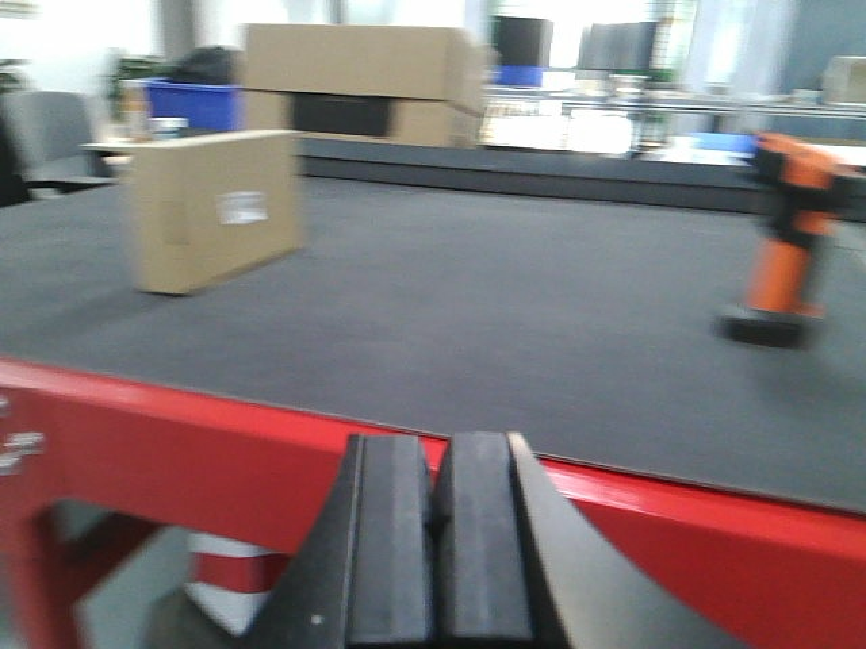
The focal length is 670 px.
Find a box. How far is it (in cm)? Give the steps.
Pixel: (214, 196)
Endpoints: (209, 136), (219, 279)
Apparent size = sqrt((219 - 209)^2 + (279 - 136)^2) = 143 px
Physical size ≈ 14.3 cm
Distance from the camera = focal length * physical size / apparent size = 670 * 14.3 / 143 = 67.0 cm
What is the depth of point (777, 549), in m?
0.353
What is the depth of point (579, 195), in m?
1.148
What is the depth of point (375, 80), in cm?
173.5
